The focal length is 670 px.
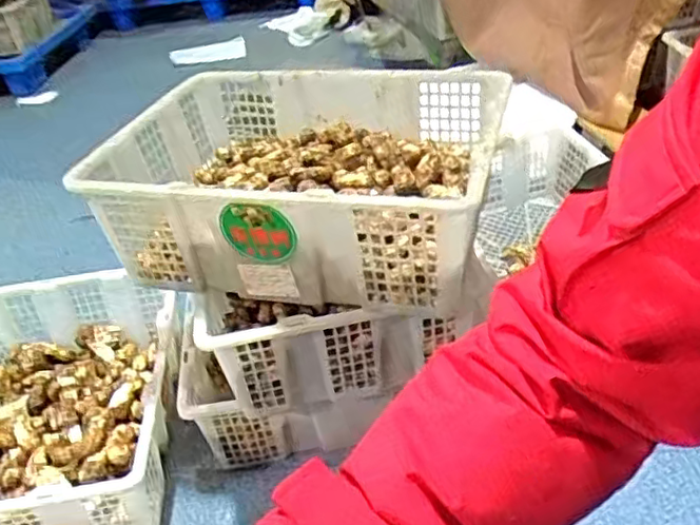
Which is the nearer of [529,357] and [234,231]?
[529,357]

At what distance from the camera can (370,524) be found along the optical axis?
1.173ft

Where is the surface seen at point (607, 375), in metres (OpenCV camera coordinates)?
(0.136, 0.060, 0.351)

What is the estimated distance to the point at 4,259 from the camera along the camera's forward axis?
4.857 ft

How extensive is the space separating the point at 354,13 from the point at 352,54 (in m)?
0.132

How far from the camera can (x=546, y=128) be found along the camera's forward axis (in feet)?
4.467

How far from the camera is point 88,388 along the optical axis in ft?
3.487

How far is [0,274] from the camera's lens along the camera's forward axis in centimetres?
146.4

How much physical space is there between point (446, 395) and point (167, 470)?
0.720 meters

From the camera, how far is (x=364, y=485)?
36.9cm

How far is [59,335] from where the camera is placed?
1207 mm

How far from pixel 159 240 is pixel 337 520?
49.7cm

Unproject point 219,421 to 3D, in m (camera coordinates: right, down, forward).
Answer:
(-0.177, 0.216, 0.906)

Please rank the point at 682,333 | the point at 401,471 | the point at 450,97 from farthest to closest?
the point at 450,97 → the point at 401,471 → the point at 682,333

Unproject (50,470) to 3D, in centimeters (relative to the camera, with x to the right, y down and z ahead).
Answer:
(-42.5, 29.5, 94.3)

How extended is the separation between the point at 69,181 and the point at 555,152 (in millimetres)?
984

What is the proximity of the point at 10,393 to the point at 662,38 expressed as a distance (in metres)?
1.374

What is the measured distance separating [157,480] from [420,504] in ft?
2.234

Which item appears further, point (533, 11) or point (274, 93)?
point (533, 11)

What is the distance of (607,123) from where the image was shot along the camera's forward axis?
133.3 cm

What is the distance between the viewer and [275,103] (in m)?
0.943

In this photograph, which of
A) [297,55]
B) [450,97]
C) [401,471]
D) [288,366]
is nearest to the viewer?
[401,471]

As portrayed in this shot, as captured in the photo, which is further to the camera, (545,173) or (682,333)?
(545,173)
